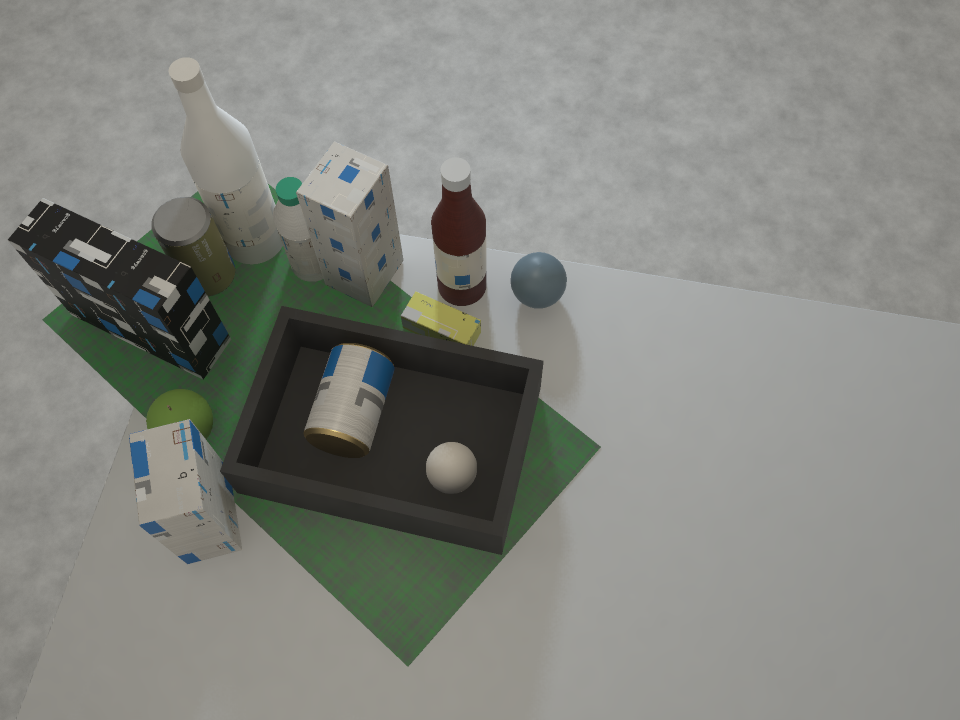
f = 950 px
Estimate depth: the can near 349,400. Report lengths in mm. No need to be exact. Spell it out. One thousand ten millimetres.
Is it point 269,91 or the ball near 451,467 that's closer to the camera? The ball near 451,467.
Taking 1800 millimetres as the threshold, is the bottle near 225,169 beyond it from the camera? No.
